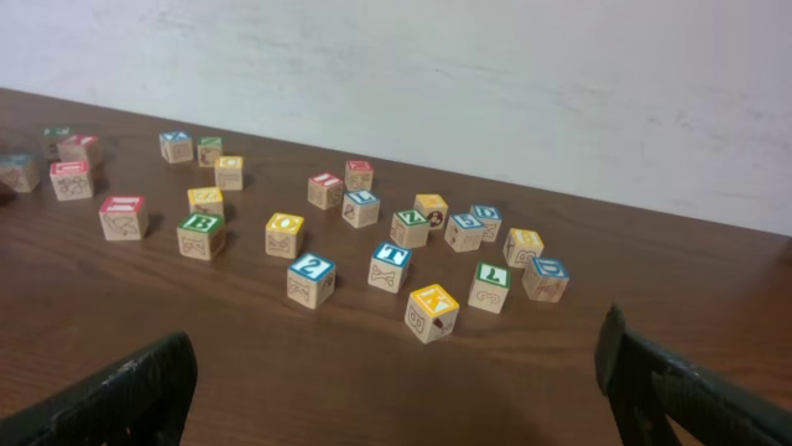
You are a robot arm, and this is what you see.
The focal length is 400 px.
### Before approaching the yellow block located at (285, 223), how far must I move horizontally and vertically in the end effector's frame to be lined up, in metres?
left: 0.102 m, down: 0.087 m

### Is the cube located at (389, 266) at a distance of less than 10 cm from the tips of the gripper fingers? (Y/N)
N

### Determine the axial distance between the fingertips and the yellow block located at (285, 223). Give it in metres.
0.270 m

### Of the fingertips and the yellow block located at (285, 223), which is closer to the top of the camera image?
the yellow block located at (285, 223)

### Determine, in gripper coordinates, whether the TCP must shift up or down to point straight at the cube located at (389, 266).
down

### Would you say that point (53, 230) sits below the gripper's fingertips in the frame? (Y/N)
N

